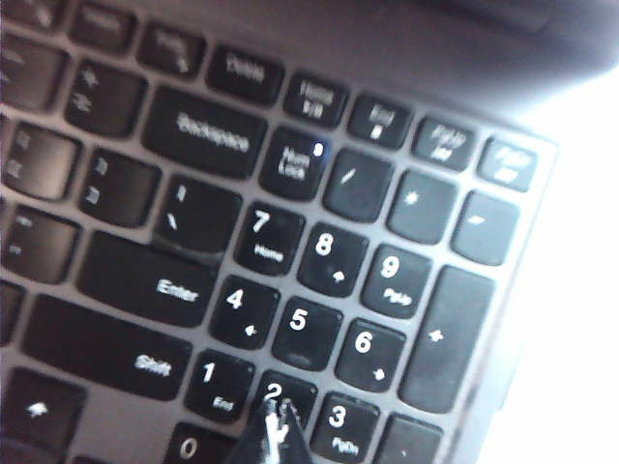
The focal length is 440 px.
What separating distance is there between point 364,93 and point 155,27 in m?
0.049

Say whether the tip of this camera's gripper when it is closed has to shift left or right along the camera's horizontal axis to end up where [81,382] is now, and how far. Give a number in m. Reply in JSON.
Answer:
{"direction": "left", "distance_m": 0.045}

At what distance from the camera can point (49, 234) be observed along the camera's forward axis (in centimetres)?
10.1

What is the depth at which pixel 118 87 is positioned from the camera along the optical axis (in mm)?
100

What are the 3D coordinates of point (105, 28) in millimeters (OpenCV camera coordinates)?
(-47, -46, 100)

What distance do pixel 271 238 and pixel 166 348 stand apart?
0.116 feet

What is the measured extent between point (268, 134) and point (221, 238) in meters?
0.026

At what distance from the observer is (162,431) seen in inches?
4.06

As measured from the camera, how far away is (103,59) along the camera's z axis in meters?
0.100

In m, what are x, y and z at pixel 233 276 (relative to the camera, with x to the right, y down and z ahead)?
(-0.019, 0.011, 0.102)

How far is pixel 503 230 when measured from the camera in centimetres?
10.1

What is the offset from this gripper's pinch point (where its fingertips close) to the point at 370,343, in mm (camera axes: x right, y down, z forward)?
(22, -11, 7)

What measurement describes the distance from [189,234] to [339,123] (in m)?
0.043

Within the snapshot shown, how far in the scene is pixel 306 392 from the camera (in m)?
0.103

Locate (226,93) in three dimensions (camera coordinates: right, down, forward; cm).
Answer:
(-2.0, -3.1, 10.0)

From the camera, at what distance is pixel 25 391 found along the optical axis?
0.103 metres

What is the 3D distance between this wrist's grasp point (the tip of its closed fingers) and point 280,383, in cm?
0.7

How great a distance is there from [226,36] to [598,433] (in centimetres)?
13.8

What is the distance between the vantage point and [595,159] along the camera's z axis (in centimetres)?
10.1

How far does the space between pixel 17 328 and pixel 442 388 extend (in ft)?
0.327

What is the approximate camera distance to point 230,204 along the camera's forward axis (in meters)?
0.101
